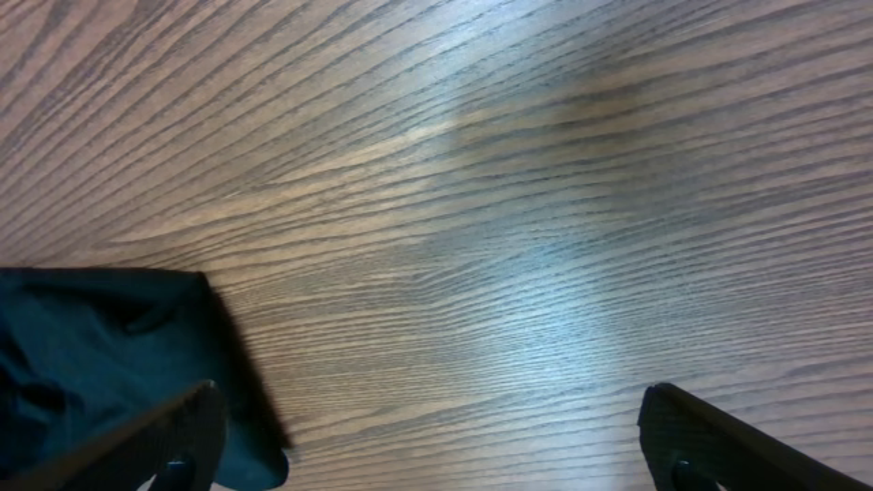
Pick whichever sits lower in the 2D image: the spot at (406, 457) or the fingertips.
the spot at (406, 457)
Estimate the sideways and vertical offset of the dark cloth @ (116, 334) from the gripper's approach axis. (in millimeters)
left: 206 mm, down: 101 mm
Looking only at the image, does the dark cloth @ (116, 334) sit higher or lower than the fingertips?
higher
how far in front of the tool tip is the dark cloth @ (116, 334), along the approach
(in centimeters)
16.1 cm
